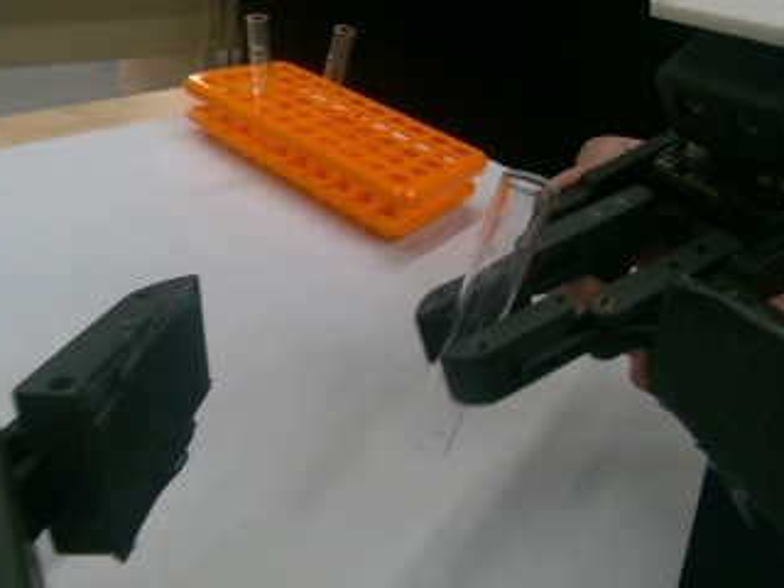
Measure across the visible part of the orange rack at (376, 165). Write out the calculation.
Physical span ≈ 24.9 cm
Edges: (189, 77), (454, 204)
Span in the image = sqrt((454 - 189)^2 + (204 - 77)^2) = 294 px
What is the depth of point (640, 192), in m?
0.174
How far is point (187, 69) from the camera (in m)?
1.754
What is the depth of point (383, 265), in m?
0.369
